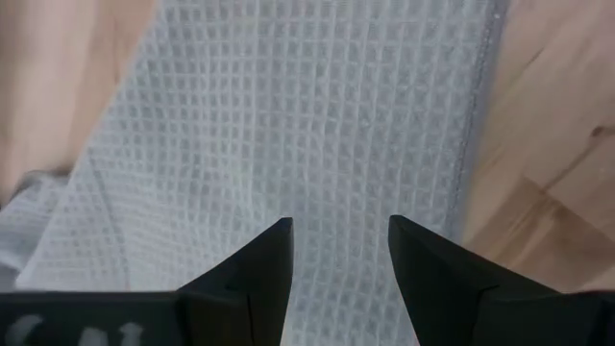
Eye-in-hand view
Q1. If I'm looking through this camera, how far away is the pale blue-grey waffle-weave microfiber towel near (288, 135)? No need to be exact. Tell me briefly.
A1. 0.14 m, roughly.

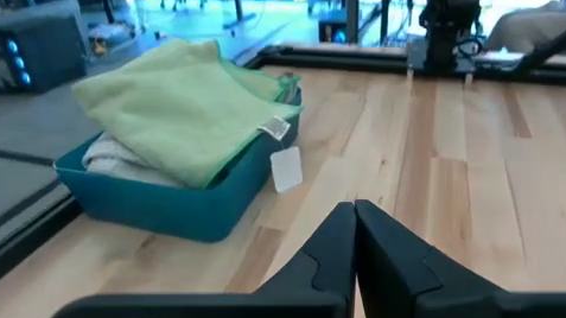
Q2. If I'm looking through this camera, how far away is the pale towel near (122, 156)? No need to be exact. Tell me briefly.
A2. 0.41 m, roughly.

